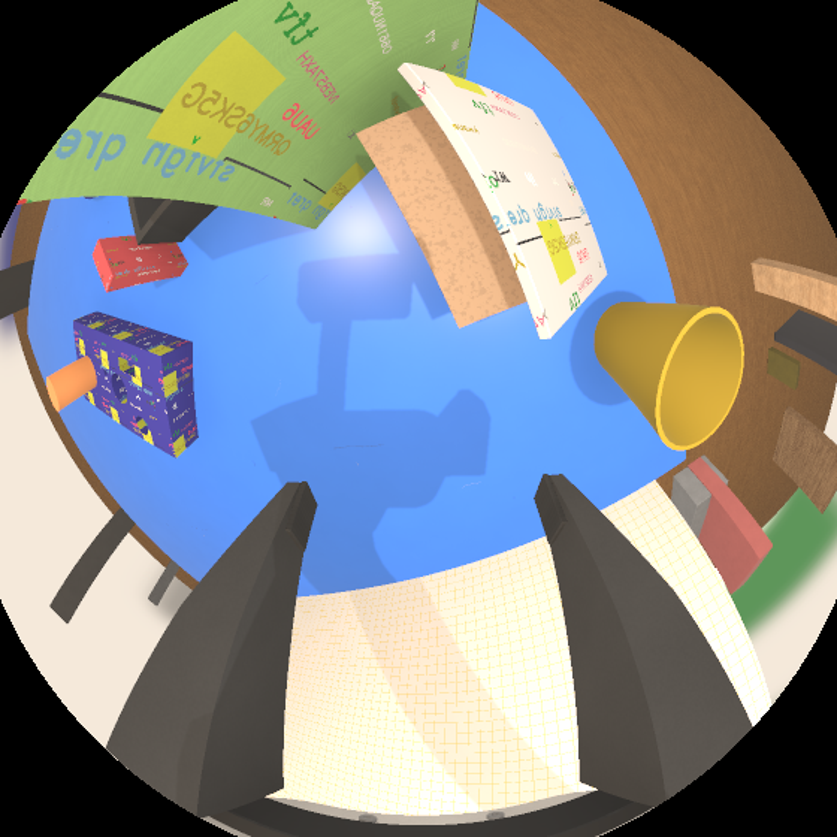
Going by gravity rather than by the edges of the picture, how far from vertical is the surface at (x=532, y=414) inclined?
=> ~90°.
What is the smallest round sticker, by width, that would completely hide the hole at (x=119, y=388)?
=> ~3.3 centimetres.
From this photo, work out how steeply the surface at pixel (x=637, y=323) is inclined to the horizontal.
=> ~82°.
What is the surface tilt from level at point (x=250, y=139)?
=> ~90°.
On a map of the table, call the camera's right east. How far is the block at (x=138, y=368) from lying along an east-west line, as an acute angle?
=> ~19°.
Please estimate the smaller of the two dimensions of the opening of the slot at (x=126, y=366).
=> ~1.4 centimetres.
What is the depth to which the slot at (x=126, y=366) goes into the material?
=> ~1.1 centimetres.
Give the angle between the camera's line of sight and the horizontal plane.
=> ~61°.
